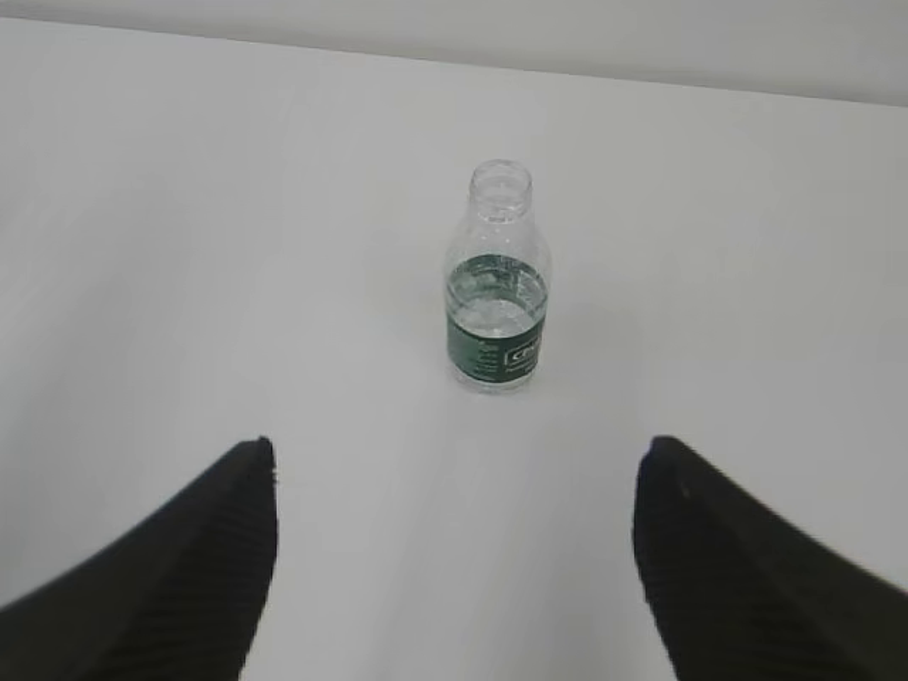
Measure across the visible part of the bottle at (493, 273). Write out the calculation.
Actual span ≈ 5.6 cm
Edge pixels: (446, 273), (549, 273)
Span in the image = 549 − 446 = 103 px
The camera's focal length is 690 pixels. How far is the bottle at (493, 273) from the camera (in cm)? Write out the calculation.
Distance = focal length × actual span / span in the image = 690 × 5.6 / 103 = 37.5 cm
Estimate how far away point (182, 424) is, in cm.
44.9
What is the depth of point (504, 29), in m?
0.62
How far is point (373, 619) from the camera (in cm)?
38.3
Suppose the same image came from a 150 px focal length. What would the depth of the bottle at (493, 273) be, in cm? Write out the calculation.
Distance = focal length × actual span / span in the image = 150 × 5.6 / 103 = 8.2 cm
